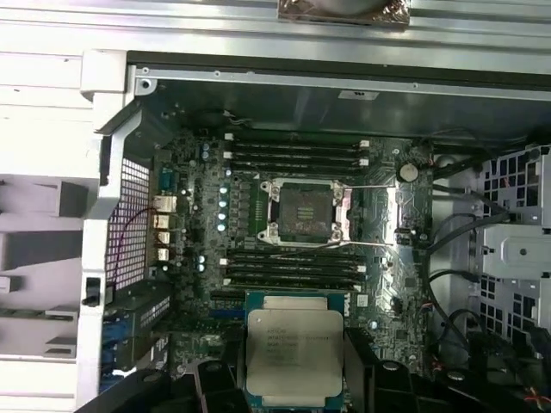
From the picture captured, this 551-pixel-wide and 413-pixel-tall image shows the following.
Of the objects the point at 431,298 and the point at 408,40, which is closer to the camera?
the point at 431,298

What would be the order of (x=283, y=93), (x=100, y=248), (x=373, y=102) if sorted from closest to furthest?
(x=100, y=248) < (x=283, y=93) < (x=373, y=102)

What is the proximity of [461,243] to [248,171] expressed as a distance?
0.263m

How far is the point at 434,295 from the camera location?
14.70 inches

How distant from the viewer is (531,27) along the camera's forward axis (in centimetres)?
41.6

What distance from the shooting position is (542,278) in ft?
0.996

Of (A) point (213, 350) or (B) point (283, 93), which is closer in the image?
(B) point (283, 93)

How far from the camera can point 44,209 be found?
0.391 m

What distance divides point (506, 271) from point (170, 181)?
345mm

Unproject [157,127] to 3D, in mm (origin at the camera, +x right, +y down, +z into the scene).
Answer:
(-103, -72, 296)

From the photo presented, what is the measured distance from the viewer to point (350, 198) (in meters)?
0.385

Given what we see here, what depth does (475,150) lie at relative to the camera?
402 millimetres

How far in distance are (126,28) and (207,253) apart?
0.290 meters

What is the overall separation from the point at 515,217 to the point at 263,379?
1.018ft

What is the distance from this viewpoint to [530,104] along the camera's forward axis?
0.254m

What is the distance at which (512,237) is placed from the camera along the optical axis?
0.302m

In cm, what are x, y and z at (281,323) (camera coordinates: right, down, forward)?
(0.3, 4.9, 14.7)
